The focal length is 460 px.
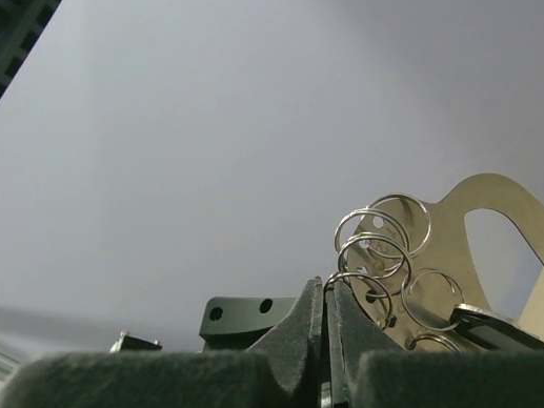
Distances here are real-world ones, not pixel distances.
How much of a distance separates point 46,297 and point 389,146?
0.60 m

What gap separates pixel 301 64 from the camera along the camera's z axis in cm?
75.7

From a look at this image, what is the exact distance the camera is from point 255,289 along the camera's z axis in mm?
742

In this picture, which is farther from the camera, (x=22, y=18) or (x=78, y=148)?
(x=22, y=18)

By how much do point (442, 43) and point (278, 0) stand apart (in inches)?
11.20

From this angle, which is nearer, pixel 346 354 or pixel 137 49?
pixel 346 354

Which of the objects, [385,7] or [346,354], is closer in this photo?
[346,354]

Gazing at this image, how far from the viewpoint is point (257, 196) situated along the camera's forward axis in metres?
0.75

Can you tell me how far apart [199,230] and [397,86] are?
401 millimetres

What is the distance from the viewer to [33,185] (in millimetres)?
783

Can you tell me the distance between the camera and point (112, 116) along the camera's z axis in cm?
77.8

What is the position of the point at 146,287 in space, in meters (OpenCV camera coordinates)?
(-0.196, 0.133, 0.759)

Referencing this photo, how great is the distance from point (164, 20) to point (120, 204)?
1.020 feet

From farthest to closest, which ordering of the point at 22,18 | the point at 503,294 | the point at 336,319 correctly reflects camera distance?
the point at 22,18
the point at 503,294
the point at 336,319

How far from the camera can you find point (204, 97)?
30.22 inches

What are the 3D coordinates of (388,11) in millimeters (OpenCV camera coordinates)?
(197, -325, 749)

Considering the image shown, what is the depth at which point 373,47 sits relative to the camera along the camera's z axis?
2.454 feet

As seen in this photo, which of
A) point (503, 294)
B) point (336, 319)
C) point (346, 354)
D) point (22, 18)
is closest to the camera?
point (346, 354)

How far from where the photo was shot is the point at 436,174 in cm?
72.7

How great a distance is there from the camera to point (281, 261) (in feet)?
2.43

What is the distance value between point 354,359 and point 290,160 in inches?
26.68

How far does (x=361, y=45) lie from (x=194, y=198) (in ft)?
1.22

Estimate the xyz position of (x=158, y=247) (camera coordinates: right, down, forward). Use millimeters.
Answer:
(-178, 70, 760)
